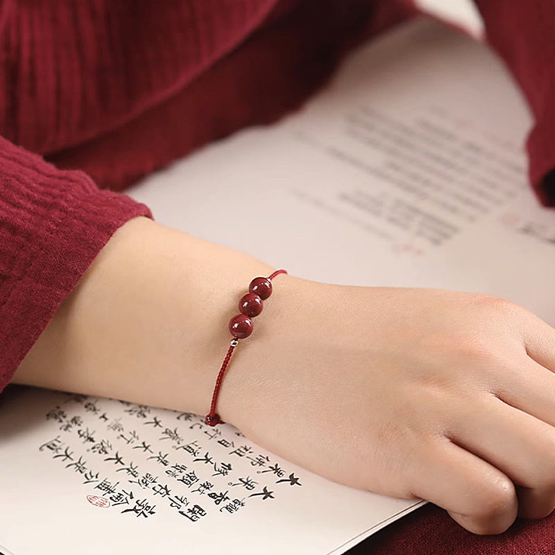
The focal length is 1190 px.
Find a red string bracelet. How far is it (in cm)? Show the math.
Location: (241, 331)
Opposite edges: (205, 421), (276, 270)
Size in pixels = √((276 − 205)² + (421 − 270)²) = 167 px
True size ≈ 5.4 cm
Distance from the camera = focal length × true size ÷ size in pixels = 1190 × 5.4 ÷ 167 = 38.5 cm
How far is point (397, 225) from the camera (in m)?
0.475
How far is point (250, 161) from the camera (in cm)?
52.0
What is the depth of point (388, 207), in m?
0.487
